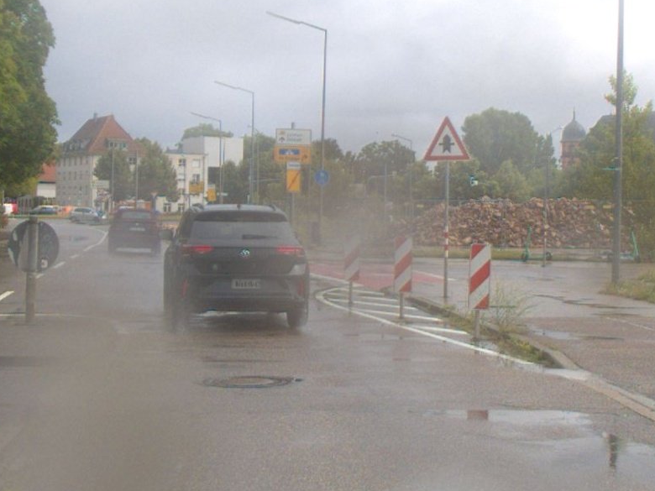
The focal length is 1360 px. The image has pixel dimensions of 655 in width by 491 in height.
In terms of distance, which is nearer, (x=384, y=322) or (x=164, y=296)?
(x=164, y=296)

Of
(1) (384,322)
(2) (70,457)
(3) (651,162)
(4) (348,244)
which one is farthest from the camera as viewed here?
(3) (651,162)

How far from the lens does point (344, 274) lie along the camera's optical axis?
22392 millimetres

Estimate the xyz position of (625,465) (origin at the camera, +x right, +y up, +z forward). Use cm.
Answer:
(177, -125, 808)

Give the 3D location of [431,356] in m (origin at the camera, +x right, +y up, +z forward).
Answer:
(1.25, -1.27, 16.32)

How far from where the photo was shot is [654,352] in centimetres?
1388

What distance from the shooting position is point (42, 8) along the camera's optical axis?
220 ft

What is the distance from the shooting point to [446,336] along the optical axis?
1640cm

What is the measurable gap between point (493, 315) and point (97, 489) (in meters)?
12.2

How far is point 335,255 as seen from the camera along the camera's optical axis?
22.6m

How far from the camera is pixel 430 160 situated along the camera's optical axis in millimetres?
19403

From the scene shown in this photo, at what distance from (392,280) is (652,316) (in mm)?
3639

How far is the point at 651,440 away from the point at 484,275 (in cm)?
734

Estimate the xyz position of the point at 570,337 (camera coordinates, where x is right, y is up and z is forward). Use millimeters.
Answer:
(2830, -1024, 15769)

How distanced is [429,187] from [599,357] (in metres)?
6.09

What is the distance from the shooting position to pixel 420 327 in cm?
1933

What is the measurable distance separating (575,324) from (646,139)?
3339cm

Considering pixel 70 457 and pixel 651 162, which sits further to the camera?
pixel 651 162

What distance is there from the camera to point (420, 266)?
19.4 m

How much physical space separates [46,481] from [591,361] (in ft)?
23.6

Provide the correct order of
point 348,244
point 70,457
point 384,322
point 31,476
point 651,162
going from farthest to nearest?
point 651,162 > point 348,244 > point 384,322 > point 70,457 > point 31,476

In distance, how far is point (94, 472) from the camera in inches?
307

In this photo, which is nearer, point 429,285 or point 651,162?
point 429,285
